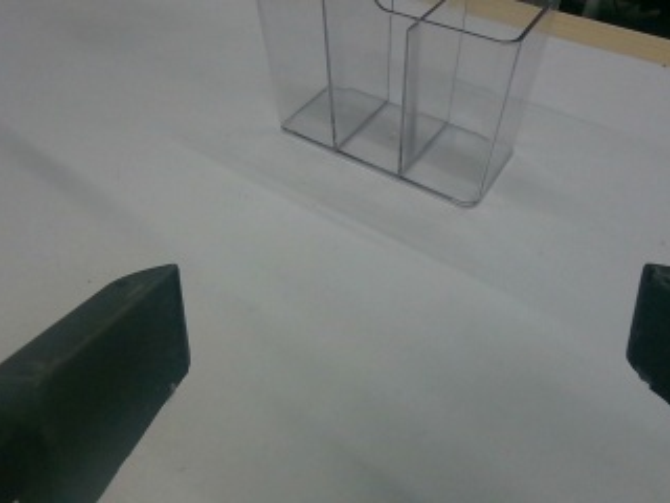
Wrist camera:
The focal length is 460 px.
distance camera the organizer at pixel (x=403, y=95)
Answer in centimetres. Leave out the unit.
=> 20.0
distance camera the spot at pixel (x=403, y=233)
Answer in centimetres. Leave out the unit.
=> 21.7
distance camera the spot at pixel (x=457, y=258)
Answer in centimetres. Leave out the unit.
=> 20.6
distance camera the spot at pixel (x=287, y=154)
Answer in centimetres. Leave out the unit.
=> 25.9
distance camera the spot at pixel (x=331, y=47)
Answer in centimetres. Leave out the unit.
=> 20.8
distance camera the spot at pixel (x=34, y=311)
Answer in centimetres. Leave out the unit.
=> 20.1
